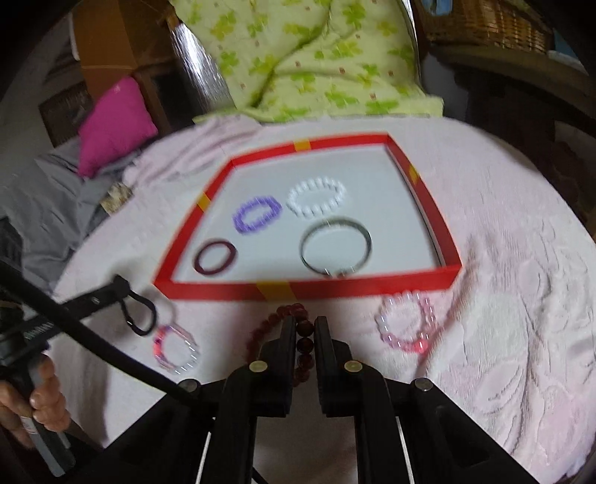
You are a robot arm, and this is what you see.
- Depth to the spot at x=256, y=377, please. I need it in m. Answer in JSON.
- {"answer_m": 0.073}
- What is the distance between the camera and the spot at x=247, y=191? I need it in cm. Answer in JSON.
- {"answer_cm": 30.2}
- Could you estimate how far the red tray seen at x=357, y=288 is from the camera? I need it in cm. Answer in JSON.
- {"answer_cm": 15.9}
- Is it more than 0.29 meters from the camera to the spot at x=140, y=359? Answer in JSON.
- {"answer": false}
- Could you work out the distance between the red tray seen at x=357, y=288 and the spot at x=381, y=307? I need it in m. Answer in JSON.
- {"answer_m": 0.024}
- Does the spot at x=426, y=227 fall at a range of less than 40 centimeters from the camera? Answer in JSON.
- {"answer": true}
